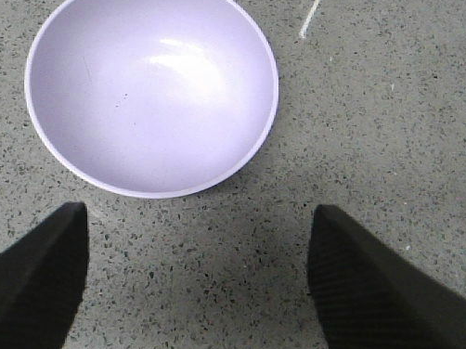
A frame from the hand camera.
Query: For alignment with the bowl at column 150, row 82, would you move the gripper left or right?
Result: Left
Query: what is distance of the bowl at column 150, row 82 to the camera
A rough figure will do.
Result: Roughly 295 mm
